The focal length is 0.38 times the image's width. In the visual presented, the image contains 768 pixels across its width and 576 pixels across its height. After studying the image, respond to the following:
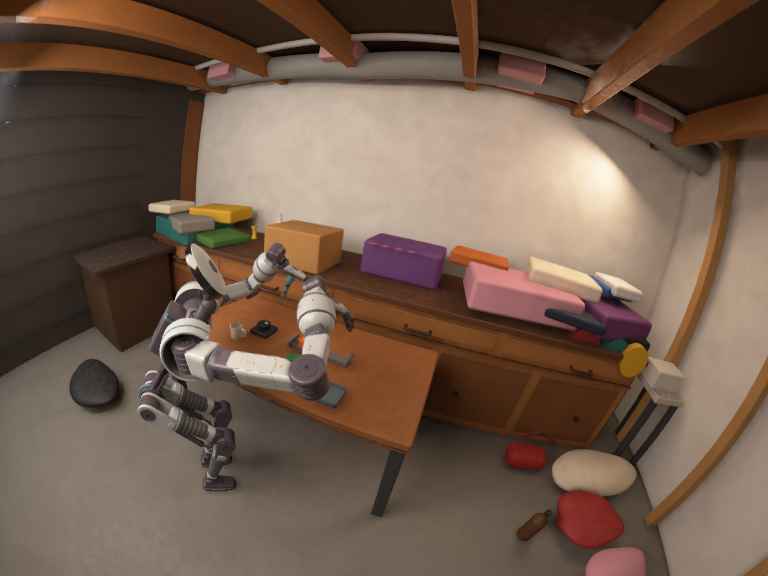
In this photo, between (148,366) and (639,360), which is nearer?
(639,360)

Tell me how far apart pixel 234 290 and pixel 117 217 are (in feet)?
8.25

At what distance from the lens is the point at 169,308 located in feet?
3.17

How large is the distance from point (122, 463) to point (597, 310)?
11.190 feet

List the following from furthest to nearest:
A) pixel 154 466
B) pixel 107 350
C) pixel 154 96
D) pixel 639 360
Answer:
pixel 154 96
pixel 107 350
pixel 639 360
pixel 154 466

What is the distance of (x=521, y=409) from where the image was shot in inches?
78.30

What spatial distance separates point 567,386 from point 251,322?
227.0cm

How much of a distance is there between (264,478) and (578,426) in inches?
93.86

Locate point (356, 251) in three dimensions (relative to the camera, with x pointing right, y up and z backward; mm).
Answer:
(-280, 371, -2972)

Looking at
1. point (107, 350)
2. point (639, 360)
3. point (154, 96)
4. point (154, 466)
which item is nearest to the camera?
point (154, 466)

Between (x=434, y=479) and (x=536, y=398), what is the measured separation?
960mm

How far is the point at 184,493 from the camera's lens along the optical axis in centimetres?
117.1

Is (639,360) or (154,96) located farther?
(154,96)

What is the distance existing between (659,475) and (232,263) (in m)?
4.15

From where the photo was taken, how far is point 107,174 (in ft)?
6.64

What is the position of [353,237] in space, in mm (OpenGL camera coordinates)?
(-308, 510, -2935)

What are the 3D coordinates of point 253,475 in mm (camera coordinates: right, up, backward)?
(-821, -1180, -1466)

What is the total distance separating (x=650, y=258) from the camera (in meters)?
2.06

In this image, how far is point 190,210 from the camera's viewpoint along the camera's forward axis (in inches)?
103.79

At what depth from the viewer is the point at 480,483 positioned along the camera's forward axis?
1.65 m

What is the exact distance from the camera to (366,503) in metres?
1.45

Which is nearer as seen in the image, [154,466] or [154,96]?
[154,466]

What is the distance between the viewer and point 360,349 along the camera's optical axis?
1.69 m
